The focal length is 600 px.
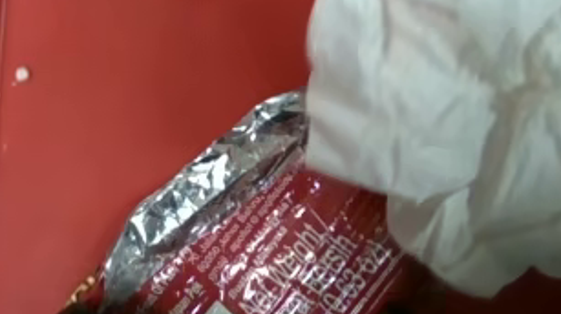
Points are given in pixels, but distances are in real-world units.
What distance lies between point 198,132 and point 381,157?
3.5cm

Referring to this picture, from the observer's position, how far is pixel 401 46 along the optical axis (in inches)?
3.03

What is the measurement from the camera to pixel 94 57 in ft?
0.315

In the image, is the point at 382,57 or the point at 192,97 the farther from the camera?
the point at 192,97

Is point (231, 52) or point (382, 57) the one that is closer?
point (382, 57)

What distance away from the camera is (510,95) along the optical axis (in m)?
0.079

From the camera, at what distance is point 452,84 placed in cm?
7.8

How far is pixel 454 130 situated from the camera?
0.262 feet

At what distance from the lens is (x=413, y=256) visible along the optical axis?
90 mm

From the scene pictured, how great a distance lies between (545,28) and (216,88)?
0.051 m

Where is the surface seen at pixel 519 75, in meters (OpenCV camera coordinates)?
(0.031, -0.011, 0.078)

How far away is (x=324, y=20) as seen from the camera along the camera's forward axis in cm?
7.7

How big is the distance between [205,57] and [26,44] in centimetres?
2.9

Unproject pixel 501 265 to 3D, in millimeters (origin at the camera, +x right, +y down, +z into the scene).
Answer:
(31, 15, 87)

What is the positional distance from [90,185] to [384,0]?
5.6 centimetres

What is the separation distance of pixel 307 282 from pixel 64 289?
4.2 centimetres

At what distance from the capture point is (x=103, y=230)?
0.100 m

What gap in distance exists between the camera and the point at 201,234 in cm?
8.8

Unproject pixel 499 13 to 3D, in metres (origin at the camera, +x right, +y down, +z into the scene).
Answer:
(0.028, -0.018, 0.076)

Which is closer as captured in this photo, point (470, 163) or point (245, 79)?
point (470, 163)
